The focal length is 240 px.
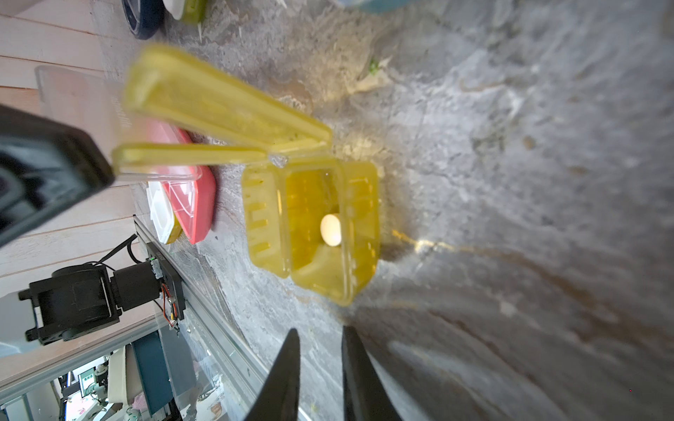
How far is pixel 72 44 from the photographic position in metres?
0.499

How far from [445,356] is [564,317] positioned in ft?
0.112

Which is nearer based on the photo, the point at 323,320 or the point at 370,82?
the point at 370,82

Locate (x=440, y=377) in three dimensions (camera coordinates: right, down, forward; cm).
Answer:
(3.8, 5.2, 7.8)

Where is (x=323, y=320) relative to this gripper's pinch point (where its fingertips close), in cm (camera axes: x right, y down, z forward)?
(-0.1, 0.2, 2.2)

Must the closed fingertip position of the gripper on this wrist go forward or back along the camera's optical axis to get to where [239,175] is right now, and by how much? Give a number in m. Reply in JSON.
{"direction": "forward", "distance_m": 0.054}

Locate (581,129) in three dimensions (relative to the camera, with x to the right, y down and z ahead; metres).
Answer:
(0.050, -0.014, 0.046)

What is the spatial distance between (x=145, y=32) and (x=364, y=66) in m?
0.215

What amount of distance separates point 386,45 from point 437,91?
0.069 feet

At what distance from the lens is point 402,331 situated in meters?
0.085

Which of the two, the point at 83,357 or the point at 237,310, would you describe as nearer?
the point at 237,310

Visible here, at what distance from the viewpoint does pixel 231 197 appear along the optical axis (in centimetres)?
16.6

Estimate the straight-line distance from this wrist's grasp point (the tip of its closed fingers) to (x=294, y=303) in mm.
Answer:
42

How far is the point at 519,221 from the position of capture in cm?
5.5

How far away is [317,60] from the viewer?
0.088m

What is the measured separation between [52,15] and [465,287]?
814 mm

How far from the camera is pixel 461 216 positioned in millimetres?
64

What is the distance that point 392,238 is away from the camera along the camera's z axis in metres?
0.080

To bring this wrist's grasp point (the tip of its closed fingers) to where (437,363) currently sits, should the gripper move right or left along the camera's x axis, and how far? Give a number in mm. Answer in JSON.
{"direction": "right", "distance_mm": 37}

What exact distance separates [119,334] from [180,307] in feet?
1.466

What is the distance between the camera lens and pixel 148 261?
1.278 feet

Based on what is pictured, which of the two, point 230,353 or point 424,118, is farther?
point 230,353

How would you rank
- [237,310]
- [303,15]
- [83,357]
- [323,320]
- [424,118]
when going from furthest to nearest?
1. [83,357]
2. [237,310]
3. [323,320]
4. [303,15]
5. [424,118]

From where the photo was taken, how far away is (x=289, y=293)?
0.135 meters

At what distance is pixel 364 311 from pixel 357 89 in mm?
79

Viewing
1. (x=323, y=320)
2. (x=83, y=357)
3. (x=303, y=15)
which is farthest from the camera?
(x=83, y=357)

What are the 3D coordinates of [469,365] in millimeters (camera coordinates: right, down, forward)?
(44, 44, 70)
